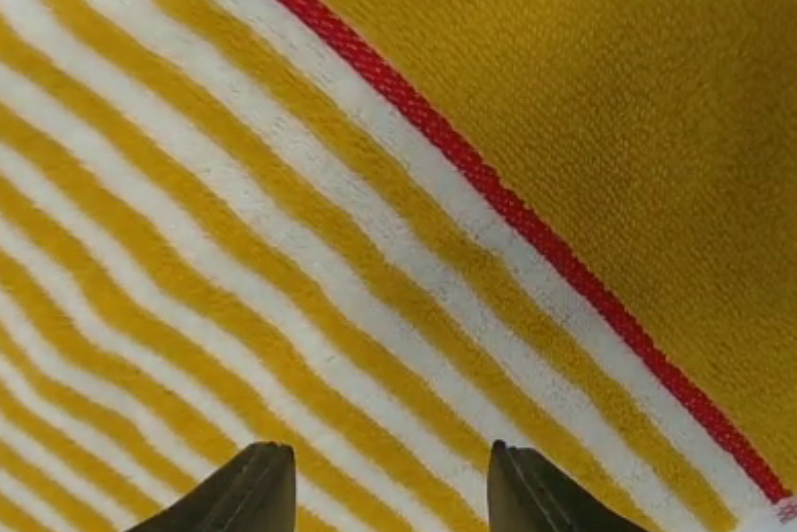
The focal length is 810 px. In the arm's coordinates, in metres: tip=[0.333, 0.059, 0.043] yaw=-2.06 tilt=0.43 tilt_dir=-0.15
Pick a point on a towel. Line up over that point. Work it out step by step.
Towel: at (635, 169)
Going straight down, the gripper lands at: (402, 365)
Gap right in the image ≈ 0.044 m
Gap up in the image ≈ 0.047 m
Image right, in the arm's axes = (cos(yaw), sin(yaw)) = (cos(-2.06), sin(-2.06)) = (-0.470, -0.883)
Image up, in the arm's axes = (-sin(yaw), cos(yaw)) = (0.883, -0.470)
Move = gap right · image right + gap up · image up = 0.044 · (-0.470, -0.883) + 0.047 · (0.883, -0.470) = (0.021, -0.061) m
New position = tip + move = (0.333, 0.059) + (0.021, -0.061) = (0.354, -0.002) m
Distance to move = √(0.021² + (-0.061)²) = 0.065 m
Lined up before moving (within 0.02 m)? 0.065 ≥ 0.02, so no
